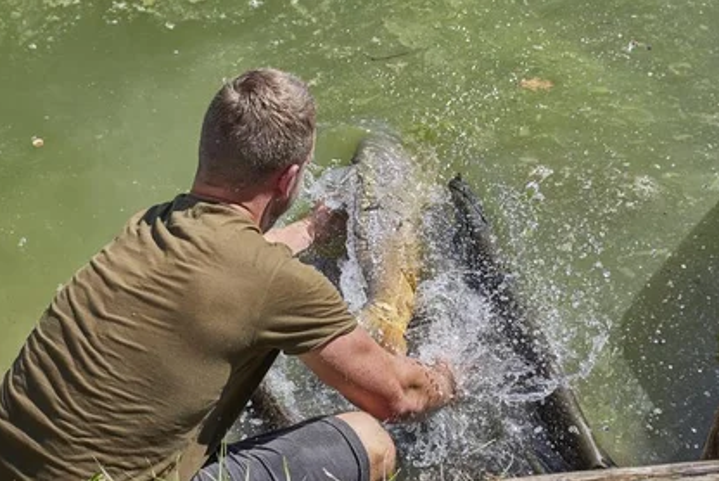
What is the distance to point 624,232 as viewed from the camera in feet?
15.9

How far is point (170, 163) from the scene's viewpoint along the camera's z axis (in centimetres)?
515

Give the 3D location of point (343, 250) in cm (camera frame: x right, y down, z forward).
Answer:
(-6, 4, 437)

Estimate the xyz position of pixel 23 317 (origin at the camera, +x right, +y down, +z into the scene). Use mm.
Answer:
(-1376, 315, 4500)

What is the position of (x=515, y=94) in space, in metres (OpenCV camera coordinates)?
(0.76, -0.72, 5.50)

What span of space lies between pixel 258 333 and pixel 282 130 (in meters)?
0.53

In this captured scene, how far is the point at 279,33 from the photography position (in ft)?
19.1

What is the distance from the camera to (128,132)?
17.4 ft

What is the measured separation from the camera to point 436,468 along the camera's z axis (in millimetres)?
3759

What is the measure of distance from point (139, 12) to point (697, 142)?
2.92 metres

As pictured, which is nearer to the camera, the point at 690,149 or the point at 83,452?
the point at 83,452

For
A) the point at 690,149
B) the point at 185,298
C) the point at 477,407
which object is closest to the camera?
the point at 185,298

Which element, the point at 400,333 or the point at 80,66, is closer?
the point at 400,333

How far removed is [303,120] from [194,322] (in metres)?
0.62

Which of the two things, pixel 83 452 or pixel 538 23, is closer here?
pixel 83 452

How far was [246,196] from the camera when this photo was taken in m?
2.96

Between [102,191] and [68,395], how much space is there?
2.38 m

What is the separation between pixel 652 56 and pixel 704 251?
1329 millimetres

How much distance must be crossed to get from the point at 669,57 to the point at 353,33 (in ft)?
5.25

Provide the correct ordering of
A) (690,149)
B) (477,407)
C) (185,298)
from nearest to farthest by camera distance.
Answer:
(185,298)
(477,407)
(690,149)

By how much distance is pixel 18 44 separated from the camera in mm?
5718

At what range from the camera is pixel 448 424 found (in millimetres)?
3831

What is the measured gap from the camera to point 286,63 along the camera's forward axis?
18.5 ft
